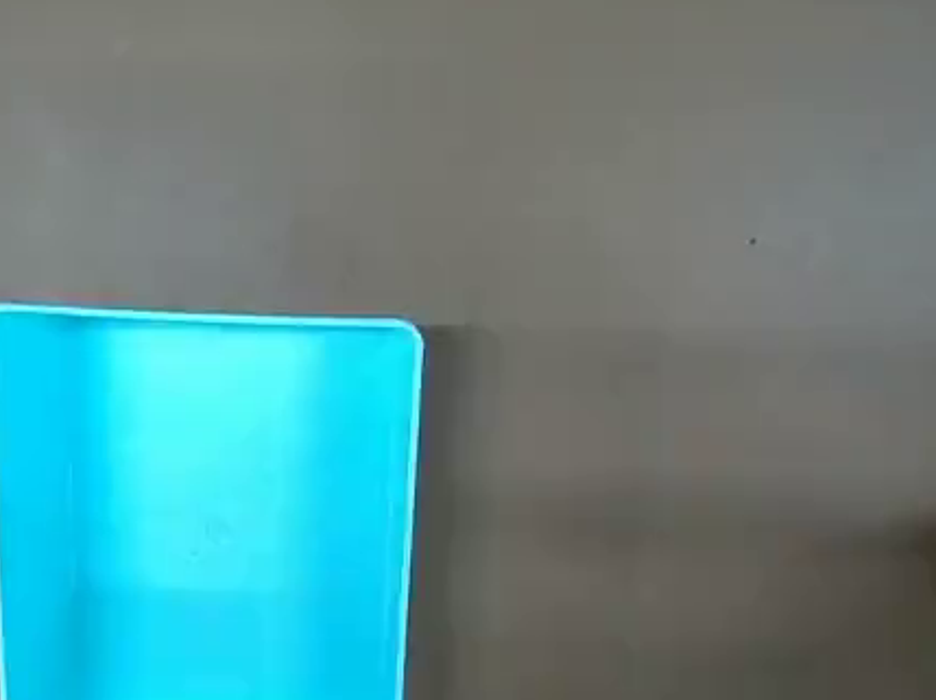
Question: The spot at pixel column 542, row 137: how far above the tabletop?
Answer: It's 0.0cm up.

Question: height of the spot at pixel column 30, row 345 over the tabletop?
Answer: It's 5.4cm up.

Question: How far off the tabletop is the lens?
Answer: The camera is at 56.1cm.

